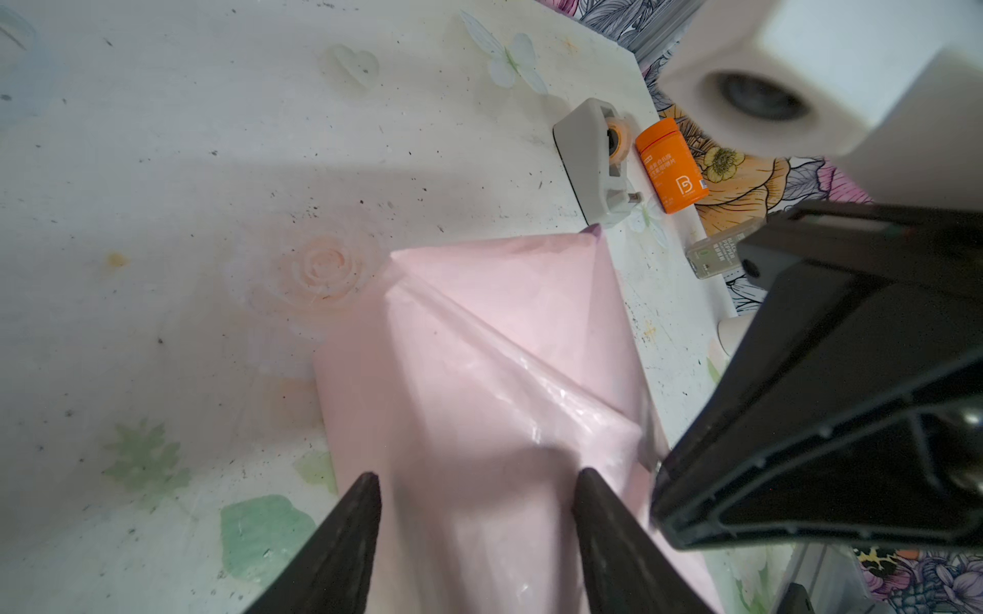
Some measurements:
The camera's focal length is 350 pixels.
end effector lateral offset to the creases: Right by 0.1 cm.
the grey tape dispenser separation from fingertips: 33.5 cm.
the creases depth along approach from fingertips: 1.1 cm.
